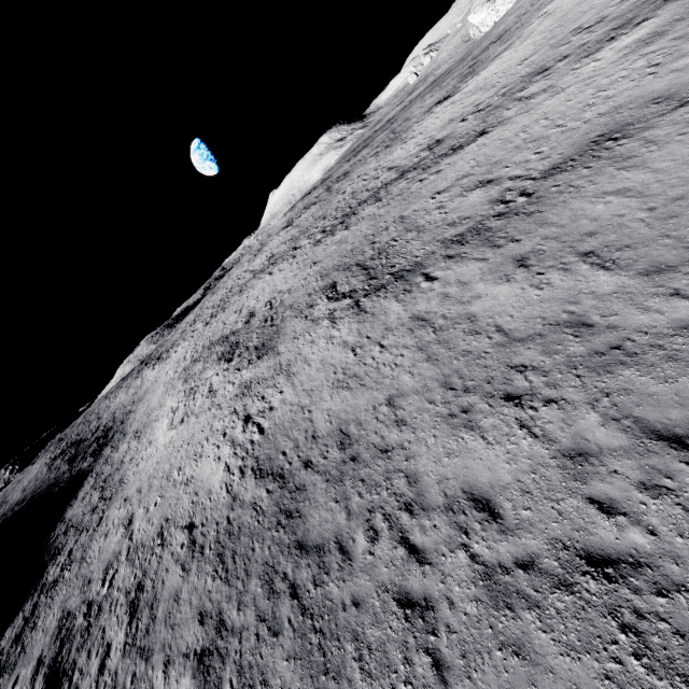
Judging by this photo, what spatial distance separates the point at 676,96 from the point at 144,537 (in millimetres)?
30902

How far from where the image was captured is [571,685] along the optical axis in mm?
5617

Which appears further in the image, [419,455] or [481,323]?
[481,323]

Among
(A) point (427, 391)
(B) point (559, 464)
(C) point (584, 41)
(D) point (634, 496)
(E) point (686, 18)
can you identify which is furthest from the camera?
(C) point (584, 41)

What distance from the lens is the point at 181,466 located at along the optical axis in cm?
2083

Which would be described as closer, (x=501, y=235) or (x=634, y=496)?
(x=634, y=496)

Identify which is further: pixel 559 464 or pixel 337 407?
pixel 337 407

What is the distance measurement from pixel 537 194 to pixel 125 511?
29.8m

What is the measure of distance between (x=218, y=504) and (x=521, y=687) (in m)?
12.8

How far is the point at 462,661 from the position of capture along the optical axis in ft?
21.7

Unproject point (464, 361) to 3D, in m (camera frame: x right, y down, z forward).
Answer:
(4.07, 0.57, 11.67)

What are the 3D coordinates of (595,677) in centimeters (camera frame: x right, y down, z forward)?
(402, 533, 551)

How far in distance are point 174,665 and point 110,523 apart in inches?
630

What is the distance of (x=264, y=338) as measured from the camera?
87.0 ft

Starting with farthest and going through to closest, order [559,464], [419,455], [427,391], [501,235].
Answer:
1. [501,235]
2. [427,391]
3. [419,455]
4. [559,464]

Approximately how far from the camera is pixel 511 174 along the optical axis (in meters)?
17.9

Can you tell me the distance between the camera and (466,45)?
77.3 metres

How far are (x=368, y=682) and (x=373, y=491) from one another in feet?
13.7

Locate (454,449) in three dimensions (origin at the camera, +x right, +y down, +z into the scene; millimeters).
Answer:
(3113, 2961, 9719)

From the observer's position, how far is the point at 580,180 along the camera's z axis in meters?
14.0

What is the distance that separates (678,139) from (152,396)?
172 ft

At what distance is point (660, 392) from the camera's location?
298 inches

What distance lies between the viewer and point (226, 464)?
1714 cm
